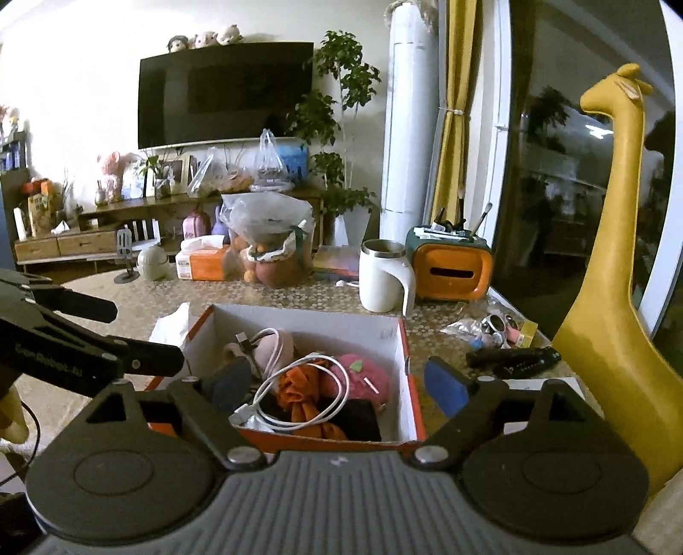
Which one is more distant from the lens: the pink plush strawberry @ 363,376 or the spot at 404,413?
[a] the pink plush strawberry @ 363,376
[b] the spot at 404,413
[a] the pink plush strawberry @ 363,376
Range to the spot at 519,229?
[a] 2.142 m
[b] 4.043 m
[a] 2.142 m
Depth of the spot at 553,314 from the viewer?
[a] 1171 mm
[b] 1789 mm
[b] 1789 mm
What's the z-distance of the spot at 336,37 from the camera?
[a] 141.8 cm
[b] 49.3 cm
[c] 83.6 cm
[a] 141.8 cm
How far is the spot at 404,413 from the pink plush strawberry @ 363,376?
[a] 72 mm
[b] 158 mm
[a] 72 mm
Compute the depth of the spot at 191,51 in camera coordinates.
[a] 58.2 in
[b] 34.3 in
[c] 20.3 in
[a] 58.2 in
